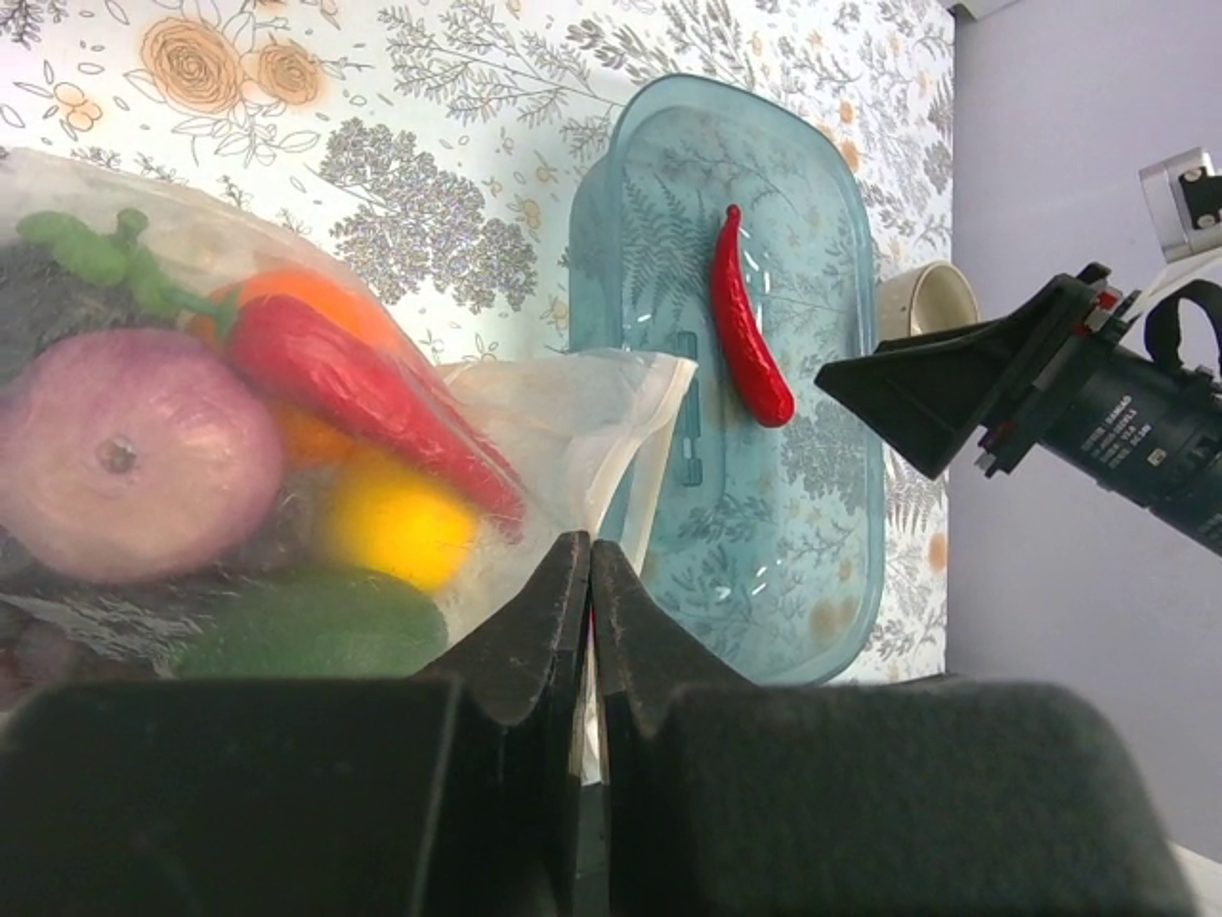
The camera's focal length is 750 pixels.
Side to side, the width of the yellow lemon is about 3.8 cm.
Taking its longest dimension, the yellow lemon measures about 5.4 cm.
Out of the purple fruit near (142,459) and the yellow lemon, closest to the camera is the purple fruit.
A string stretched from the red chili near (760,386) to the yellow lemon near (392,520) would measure 32.8 cm.
